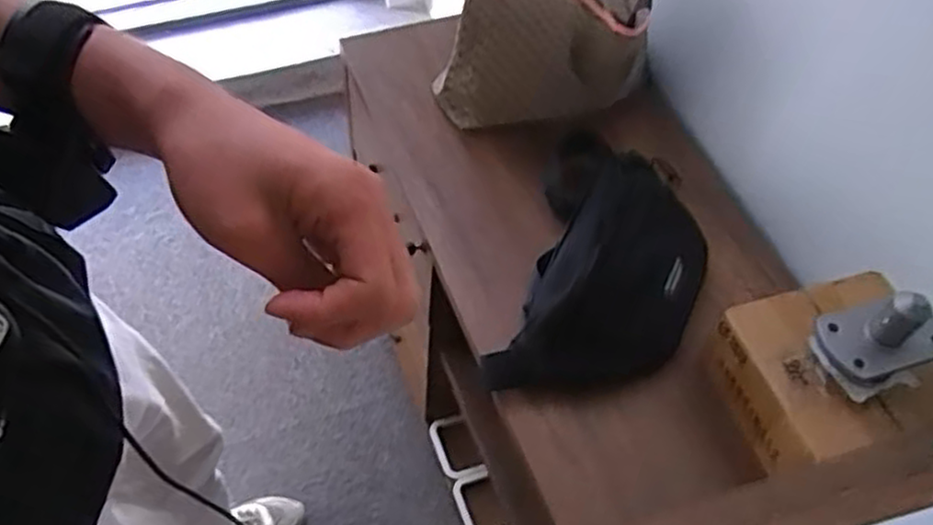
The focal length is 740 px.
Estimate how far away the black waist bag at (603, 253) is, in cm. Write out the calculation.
Edges: (634, 151), (547, 395)
Physical span ≈ 29.1 cm
Apparent span = sqrt((634 - 547)^2 + (395 - 151)^2) = 259 px
Distance = focal length * physical span / apparent span = 740 * 29.1 / 259 = 83.1 cm
